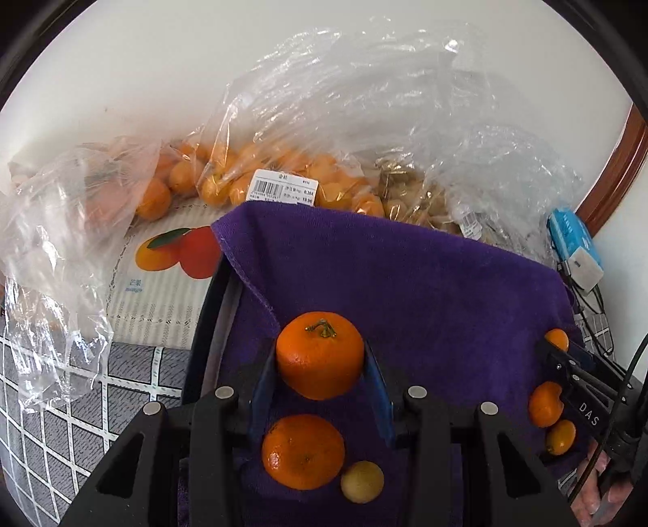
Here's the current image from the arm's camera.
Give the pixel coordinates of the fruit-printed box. (162,276)
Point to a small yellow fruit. (361,481)
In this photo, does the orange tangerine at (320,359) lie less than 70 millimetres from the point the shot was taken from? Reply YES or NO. NO
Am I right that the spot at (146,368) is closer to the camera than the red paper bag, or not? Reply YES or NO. not visible
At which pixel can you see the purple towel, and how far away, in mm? (405,276), 183 millimetres
